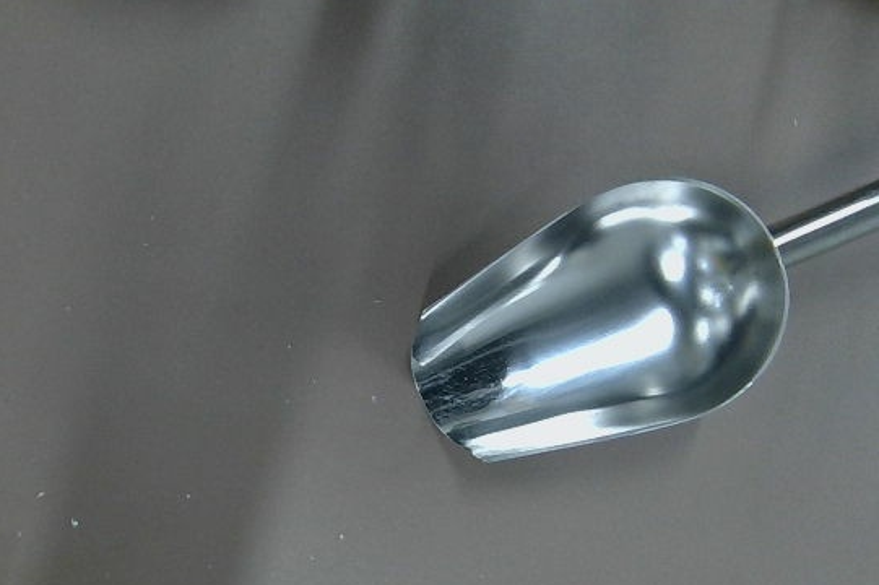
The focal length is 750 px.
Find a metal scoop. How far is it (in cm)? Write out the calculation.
Position in the image: (605, 320)
Opposite edges: (626, 186), (675, 425)
Span in the image = √((675 − 626)² + (425 − 186)²) = 244 px
Real span ≈ 10.1 cm
Depth = focal length × real span / span in the image = 750 × 10.1 / 244 = 31.0 cm
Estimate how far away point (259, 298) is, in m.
0.331
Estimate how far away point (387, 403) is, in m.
0.332
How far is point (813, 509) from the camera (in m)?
0.333
